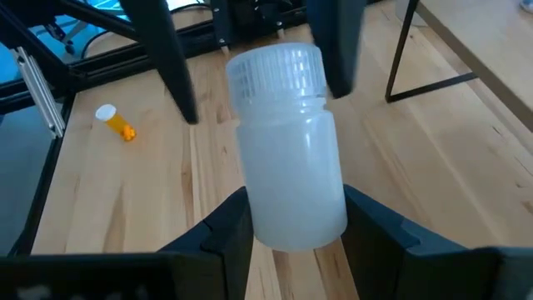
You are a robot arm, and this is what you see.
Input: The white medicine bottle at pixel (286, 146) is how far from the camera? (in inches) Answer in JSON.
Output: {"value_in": 3.3}
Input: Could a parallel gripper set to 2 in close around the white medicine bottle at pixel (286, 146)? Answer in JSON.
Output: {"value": true}
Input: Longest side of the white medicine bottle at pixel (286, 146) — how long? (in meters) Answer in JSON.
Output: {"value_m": 0.065}
